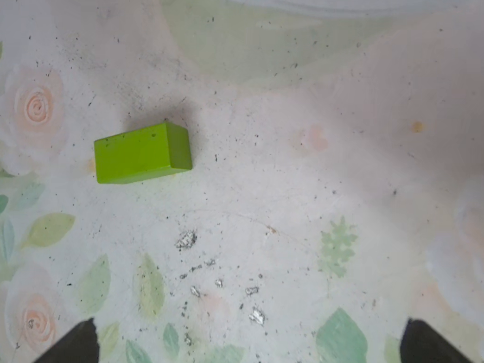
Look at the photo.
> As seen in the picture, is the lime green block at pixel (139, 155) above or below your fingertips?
Above
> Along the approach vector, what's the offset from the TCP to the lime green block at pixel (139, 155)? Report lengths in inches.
5.0 inches
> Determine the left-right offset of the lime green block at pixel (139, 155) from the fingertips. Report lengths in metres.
Left: 0.072 metres
